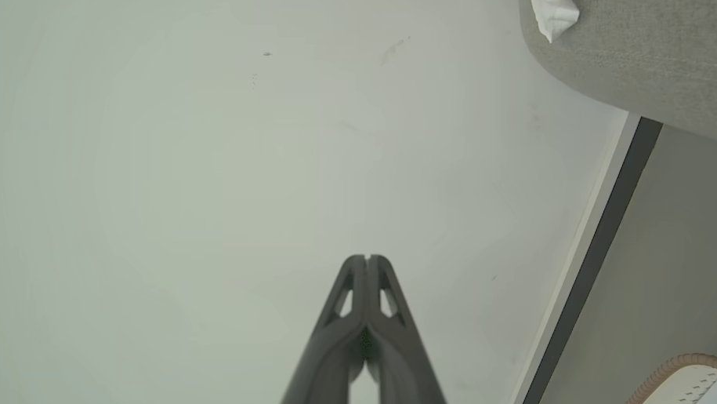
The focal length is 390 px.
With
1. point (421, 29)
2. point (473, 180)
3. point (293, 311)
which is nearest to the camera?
point (421, 29)

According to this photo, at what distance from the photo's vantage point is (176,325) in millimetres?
684

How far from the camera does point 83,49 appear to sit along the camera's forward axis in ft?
1.692

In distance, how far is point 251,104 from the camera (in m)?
0.550

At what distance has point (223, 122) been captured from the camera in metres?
0.558

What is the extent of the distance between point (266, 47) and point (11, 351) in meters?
0.738

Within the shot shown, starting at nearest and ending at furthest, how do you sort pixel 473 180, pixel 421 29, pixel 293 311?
pixel 421 29 → pixel 473 180 → pixel 293 311

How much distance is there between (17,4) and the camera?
49.1 centimetres

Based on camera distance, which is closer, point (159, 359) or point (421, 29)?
point (421, 29)

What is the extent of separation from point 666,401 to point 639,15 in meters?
0.394

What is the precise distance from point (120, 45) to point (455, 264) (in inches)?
23.09

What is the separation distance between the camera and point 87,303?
0.656 metres

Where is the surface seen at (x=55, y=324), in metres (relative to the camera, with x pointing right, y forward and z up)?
(-0.550, 0.668, -0.220)

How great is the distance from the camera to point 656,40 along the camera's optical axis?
0.210m

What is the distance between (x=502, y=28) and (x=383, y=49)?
16.1 cm

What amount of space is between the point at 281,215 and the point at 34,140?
1.187 feet

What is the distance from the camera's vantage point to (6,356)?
690mm

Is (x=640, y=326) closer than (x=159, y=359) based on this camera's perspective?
Yes

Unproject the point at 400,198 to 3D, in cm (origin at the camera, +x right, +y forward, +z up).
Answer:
(6.4, 60.6, 0.6)

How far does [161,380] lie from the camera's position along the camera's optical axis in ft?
2.402

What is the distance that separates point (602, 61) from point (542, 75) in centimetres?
30.0

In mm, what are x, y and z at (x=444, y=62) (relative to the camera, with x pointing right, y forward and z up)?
(116, 536, 189)

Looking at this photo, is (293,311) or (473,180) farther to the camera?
(293,311)
